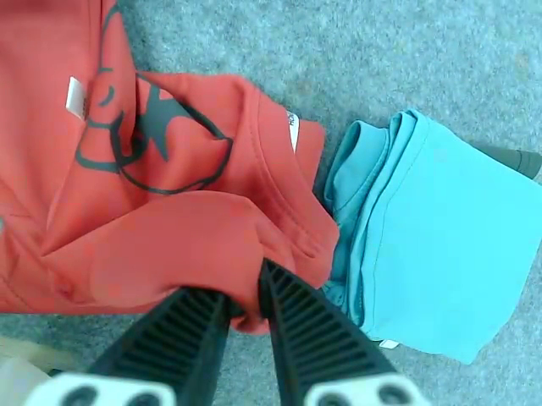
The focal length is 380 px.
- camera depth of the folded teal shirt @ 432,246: 10.0 inches
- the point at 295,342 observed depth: 3.6 inches
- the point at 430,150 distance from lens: 9.6 inches
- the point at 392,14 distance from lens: 10.9 inches
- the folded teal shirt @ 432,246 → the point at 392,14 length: 6.6 inches
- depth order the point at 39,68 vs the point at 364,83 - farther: the point at 364,83
